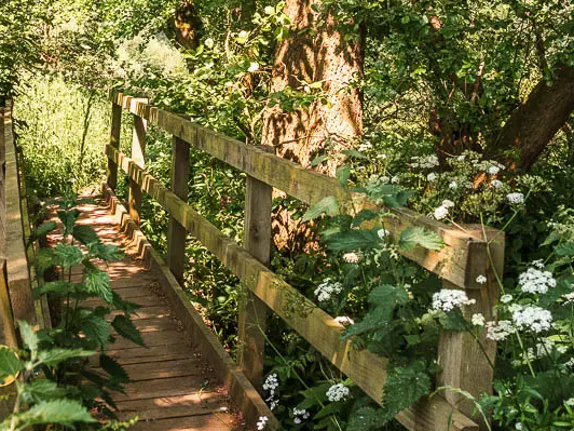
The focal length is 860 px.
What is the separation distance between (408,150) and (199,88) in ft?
6.80

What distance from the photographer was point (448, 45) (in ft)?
20.2

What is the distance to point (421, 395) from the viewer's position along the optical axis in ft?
9.54

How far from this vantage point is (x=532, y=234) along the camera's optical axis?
7.28 meters

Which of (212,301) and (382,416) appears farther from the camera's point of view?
(212,301)

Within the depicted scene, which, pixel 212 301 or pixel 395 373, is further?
pixel 212 301

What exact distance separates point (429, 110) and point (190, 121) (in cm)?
250

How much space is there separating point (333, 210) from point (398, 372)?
2.37ft

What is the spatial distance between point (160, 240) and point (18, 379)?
20.6 feet

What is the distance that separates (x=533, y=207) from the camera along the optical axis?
7.71 metres

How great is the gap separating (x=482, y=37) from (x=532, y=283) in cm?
404

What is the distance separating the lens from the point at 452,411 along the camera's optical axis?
9.43 feet

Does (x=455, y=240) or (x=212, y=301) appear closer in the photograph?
(x=455, y=240)

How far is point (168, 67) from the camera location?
46.2 feet

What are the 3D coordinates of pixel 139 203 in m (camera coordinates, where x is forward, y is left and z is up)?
(8.73, 1.50, 0.12)

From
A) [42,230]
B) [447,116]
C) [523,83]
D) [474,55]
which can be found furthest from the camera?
[523,83]

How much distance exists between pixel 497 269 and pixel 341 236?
25.5 inches

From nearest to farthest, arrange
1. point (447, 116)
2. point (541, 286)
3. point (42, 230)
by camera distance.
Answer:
point (541, 286)
point (42, 230)
point (447, 116)

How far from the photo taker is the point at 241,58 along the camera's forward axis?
6842mm

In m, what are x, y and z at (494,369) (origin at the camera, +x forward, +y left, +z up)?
(2.97, -0.71, -0.52)

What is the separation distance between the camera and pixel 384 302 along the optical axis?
2.97 meters

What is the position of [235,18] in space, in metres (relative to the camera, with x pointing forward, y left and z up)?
(9.96, 0.60, 2.30)

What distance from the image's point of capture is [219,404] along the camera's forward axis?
190 inches
